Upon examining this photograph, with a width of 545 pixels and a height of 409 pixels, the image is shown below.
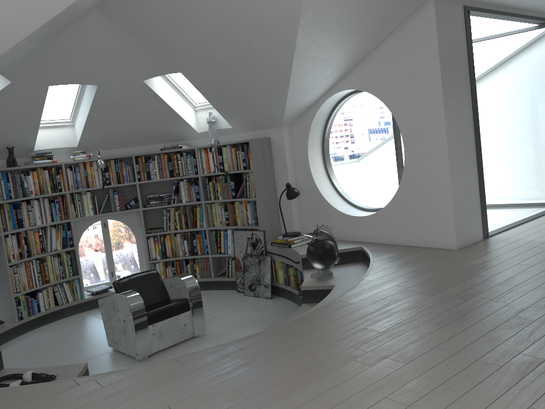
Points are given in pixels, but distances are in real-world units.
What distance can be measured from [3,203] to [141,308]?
2.62 meters

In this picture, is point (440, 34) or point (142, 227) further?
point (142, 227)

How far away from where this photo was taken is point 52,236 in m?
6.77

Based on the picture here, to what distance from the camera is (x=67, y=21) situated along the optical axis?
14.9 ft

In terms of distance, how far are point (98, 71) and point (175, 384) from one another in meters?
4.39

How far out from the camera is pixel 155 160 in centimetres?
727

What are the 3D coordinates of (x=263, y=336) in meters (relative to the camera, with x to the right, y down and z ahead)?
(-0.06, 0.86, 3.35)

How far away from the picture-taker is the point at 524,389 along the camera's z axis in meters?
2.32

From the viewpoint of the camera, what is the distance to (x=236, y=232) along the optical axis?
6.97m

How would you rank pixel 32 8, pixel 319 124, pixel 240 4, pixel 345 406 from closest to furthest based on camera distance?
pixel 345 406 < pixel 32 8 < pixel 240 4 < pixel 319 124

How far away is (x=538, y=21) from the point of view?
20.5 feet

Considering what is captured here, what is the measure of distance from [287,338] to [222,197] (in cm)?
402

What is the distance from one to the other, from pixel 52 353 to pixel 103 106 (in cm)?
306

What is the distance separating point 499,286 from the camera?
379 cm

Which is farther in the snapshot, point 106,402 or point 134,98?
point 134,98

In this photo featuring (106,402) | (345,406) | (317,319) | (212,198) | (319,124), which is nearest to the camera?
(345,406)

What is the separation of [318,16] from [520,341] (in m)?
3.00

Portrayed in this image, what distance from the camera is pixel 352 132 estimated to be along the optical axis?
3532 centimetres

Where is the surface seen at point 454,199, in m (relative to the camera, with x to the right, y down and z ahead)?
(1.79, -0.05, 5.03)

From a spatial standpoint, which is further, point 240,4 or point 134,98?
point 134,98

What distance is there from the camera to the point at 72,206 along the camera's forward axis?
6.96 meters

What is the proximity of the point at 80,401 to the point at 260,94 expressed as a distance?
13.2 ft

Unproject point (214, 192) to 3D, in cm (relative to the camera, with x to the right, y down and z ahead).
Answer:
(-82, -16, 715)
